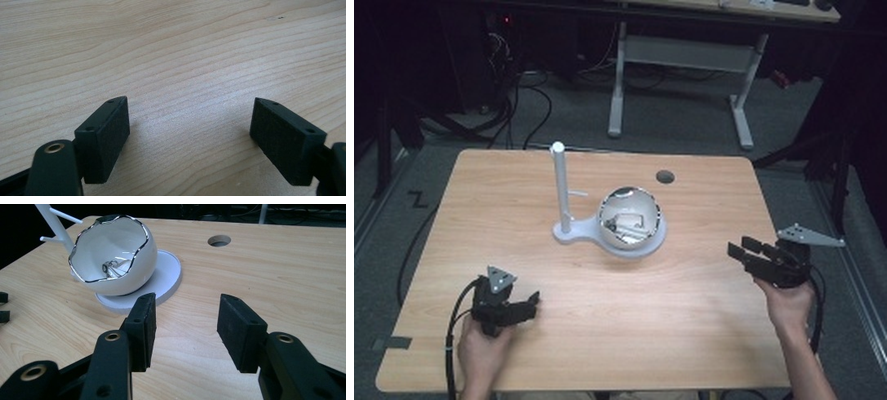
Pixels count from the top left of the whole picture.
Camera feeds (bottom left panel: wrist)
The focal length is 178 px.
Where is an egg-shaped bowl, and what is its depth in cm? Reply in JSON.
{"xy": [116, 254], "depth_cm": 33.0}
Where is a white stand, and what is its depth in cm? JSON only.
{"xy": [165, 279], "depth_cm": 30.9}
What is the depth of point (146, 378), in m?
0.21
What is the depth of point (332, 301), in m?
0.24
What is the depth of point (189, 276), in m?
0.33
